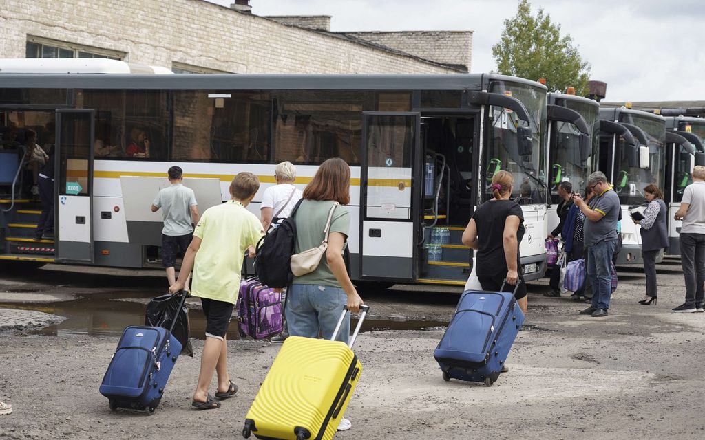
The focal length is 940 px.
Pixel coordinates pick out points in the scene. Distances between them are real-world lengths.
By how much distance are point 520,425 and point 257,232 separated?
233cm

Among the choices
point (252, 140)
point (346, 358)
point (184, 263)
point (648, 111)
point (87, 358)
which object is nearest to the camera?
point (346, 358)

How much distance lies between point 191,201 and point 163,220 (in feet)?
2.06

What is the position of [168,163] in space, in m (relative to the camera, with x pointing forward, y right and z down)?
(13.77, -2.70, -0.83)

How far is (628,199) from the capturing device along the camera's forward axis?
17.4 meters

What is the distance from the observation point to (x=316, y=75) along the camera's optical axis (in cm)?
1308

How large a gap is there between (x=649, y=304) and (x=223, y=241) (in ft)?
28.1

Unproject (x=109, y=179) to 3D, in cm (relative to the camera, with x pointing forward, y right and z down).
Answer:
(1408, -364, -60)

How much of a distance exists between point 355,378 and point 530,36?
115 ft

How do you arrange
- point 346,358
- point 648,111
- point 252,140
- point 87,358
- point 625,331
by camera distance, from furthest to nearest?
point 648,111 → point 252,140 → point 625,331 → point 87,358 → point 346,358

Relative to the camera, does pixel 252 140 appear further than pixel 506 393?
Yes

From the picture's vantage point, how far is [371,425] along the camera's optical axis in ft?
21.2

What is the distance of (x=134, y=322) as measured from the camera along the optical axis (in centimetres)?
1108

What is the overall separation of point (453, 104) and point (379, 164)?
1.28 metres

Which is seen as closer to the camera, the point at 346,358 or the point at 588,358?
the point at 346,358

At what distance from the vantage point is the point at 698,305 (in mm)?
12602

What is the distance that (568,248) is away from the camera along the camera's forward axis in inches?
549

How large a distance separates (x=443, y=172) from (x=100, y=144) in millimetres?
5164

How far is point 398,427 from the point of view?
6.40m

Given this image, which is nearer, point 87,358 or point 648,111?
point 87,358

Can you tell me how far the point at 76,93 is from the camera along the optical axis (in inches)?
564

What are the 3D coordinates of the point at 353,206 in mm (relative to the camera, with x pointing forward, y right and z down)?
(12828, 14, -183)

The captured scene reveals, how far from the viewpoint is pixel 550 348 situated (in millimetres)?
9523
